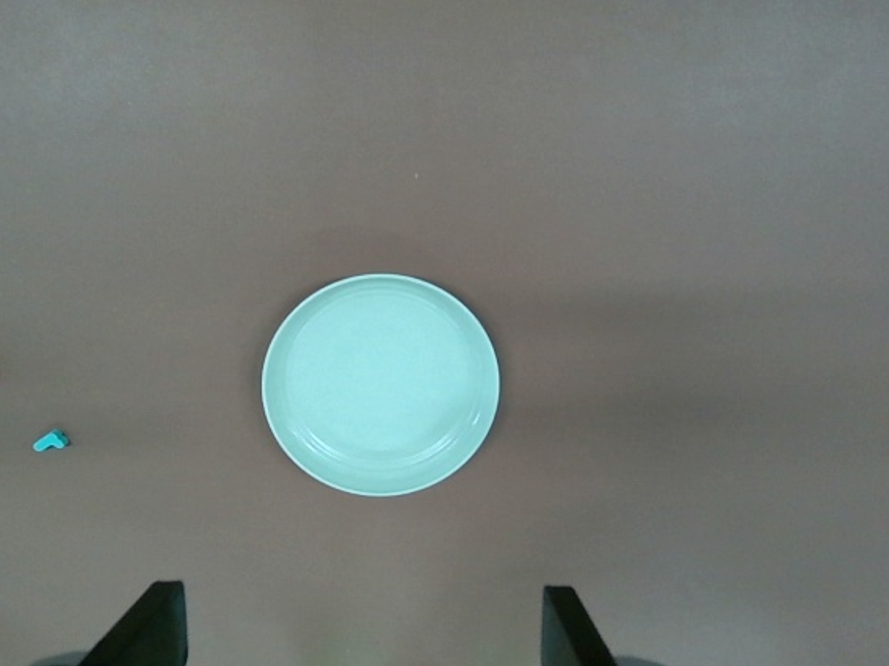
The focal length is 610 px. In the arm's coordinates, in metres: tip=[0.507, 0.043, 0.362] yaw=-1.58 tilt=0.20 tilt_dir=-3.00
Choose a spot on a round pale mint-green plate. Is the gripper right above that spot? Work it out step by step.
Round pale mint-green plate: at (380, 369)
Where the gripper would land: (377, 316)
Error right in the picture ≈ 0.000 m
Error up in the picture ≈ -0.047 m
Picture right, in the arm's axes = (cos(yaw), sin(yaw)) = (cos(-1.58), sin(-1.58)) = (-0.009, -1.000)
Picture up, in the arm's axes = (-sin(yaw), cos(yaw)) = (1.000, -0.009)
Move = error right · picture right + error up · picture up = 0.000 · (-0.009, -1.000) + (-0.047) · (1.000, -0.009) = (-0.047, 0.000) m
New position = tip + move = (0.507, 0.043) + (-0.047, 0.000) = (0.460, 0.043) m
Distance to move = √((-0.047)² + 0.000²) = 0.047 m
Lined up (within 0.02 m)? 0.047 ≥ 0.02, so no
